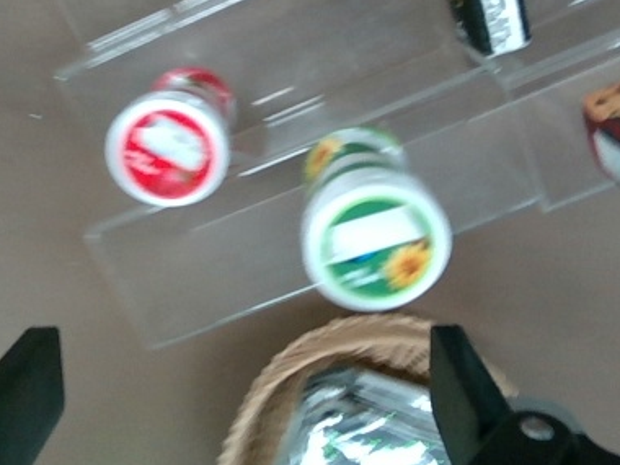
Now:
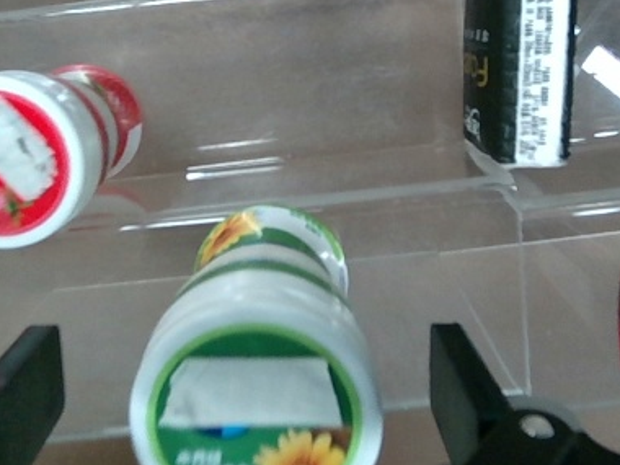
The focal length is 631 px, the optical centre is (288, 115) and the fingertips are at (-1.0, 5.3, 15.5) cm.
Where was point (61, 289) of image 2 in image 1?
[222, 219]
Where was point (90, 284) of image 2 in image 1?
[239, 211]
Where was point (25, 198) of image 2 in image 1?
[190, 169]
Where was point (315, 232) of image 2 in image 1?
[376, 137]
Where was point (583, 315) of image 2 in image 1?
[566, 139]
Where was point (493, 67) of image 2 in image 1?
out of view
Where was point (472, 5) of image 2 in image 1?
out of view
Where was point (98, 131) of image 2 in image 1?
[221, 114]
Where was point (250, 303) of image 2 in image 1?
[355, 189]
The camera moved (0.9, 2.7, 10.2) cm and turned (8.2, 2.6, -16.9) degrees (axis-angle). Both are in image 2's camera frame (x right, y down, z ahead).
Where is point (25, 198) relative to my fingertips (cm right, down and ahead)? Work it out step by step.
In image 1: (190, 169)
Lens distortion: small
Without the rotation = (190, 169) rotated by (-8.2, -2.6, 16.9) degrees = (133, 225)
Parallax in x = 133 - 25 = 108 px
Pixels from centre = 133 - 288 = -155 px
Depth = (focal length * move right - pixels from centre * move ahead) / parallax = (631 * 0.9 - (-155) * 10.2) / 108 = (567.9 - (-1581)) / 108 = 2148.9 / 108 = 19.9 cm
Right of the camera = (x - centre x) * depth / focal length = (25 - 288) * 19.9 / 631 = -8.3 cm
Down from the camera = (y - centre y) * depth / focal length = (198 - 115) * 19.9 / 631 = 2.6 cm
Offset = (right, down, depth) - fingertips = (-8.3, 2.6, 19.9) - (-1.0, 5.3, 15.5) = (-7.3, -2.7, 4.4) cm
Between the fingers? no
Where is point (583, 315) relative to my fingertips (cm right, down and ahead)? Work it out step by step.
In image 1: (566, 139)
Lens distortion: small
Without the rotation = (566, 139) rotated by (-8.2, -2.6, 16.9) degrees = (507, 305)
Parallax in x = 507 - 583 = -76 px
Pixels from centre = 507 - 288 = 219 px
Depth = (focal length * move right - pixels from centre * move ahead) / parallax = (631 * 0.9 - 219 * 10.2) / (-76) = (567.9 - 2233.8) / (-76) = -1665.9 / (-76) = 21.9 cm
Right of the camera = (x - centre x) * depth / focal length = (583 - 288) * 21.9 / 631 = 10.2 cm
Down from the camera = (y - centre y) * depth / focal length = (315 - 115) * 21.9 / 631 = 6.9 cm
Offset = (right, down, depth) - fingertips = (10.2, 6.9, 21.9) - (-1.0, 5.3, 15.5) = (11.2, 1.6, 6.4) cm
Between the fingers? no
